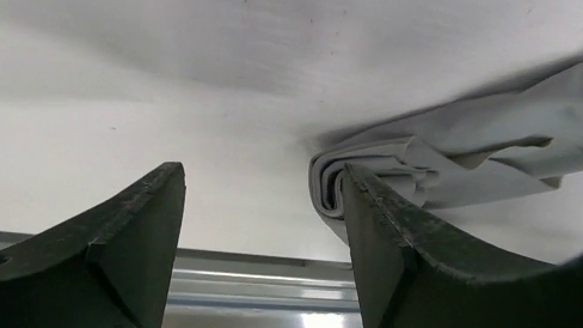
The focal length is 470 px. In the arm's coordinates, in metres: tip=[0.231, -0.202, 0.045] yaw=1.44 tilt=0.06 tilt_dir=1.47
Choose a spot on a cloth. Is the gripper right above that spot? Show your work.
Cloth: at (501, 146)
Where the gripper would land: (258, 91)
Gap right in the picture ≈ 0.100 m
Gap up in the picture ≈ -0.033 m
Picture right, in the arm's axes = (cos(yaw), sin(yaw)) = (cos(1.44), sin(1.44)) = (0.130, 0.991)
Picture up, in the arm's axes = (-sin(yaw), cos(yaw)) = (-0.991, 0.130)
Move = gap right × picture right + gap up × picture up = 0.100 × (0.130, 0.991) + (-0.033) × (-0.991, 0.130) = (0.046, 0.095) m
New position = tip + move = (0.231, -0.202) + (0.046, 0.095) = (0.277, -0.107) m
Distance to move = √(0.046² + 0.095²) = 0.106 m
Lined up (within 0.02 m)? 0.106 ≥ 0.02, so no
